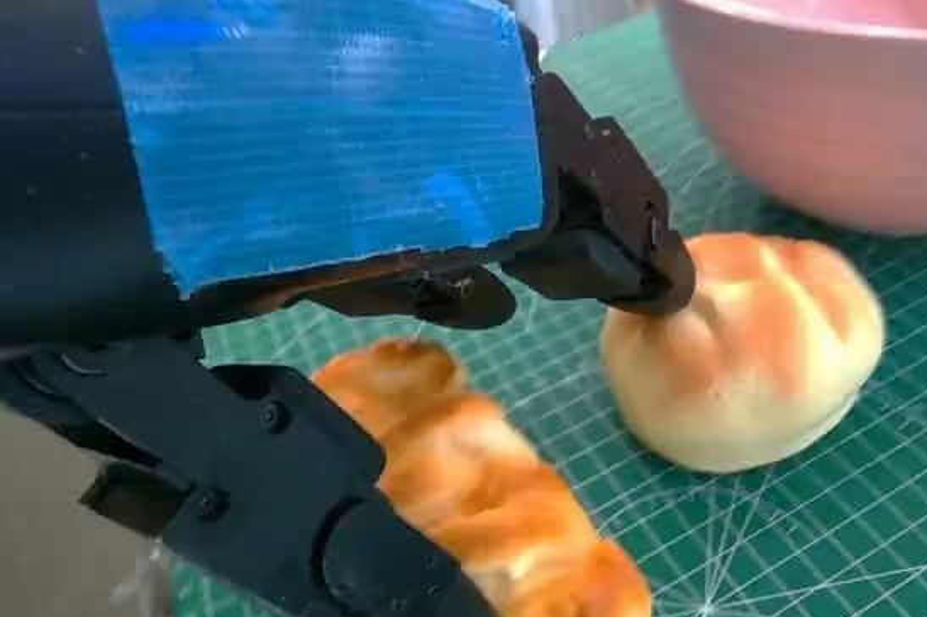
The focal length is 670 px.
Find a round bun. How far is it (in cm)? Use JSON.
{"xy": [754, 366], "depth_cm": 16.8}
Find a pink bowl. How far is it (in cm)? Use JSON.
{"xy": [880, 100], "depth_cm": 17.6}
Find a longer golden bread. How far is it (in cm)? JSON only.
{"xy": [494, 558], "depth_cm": 13.6}
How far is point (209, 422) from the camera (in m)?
0.074
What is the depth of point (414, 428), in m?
0.152
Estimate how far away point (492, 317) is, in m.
0.155
